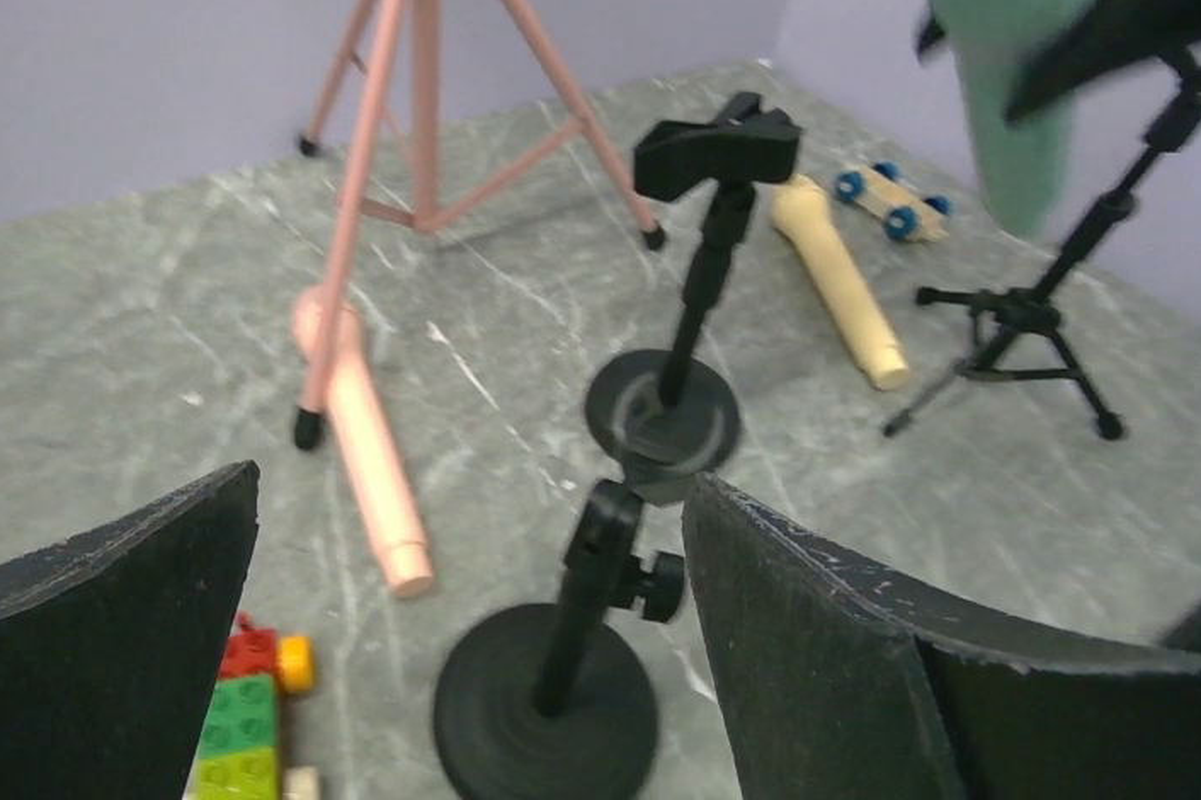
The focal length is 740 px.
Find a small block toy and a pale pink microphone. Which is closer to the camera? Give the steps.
Small block toy: pixel (868, 188), depth ≈ 70.5 cm
Pale pink microphone: pixel (352, 404), depth ≈ 46.1 cm
Compare the depths: 46.1 < 70.5
Closer to the camera: pale pink microphone
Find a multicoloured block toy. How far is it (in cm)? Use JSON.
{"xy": [267, 671], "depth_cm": 35.3}
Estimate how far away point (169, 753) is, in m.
0.11
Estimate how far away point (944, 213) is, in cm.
68.2
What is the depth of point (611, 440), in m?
0.49
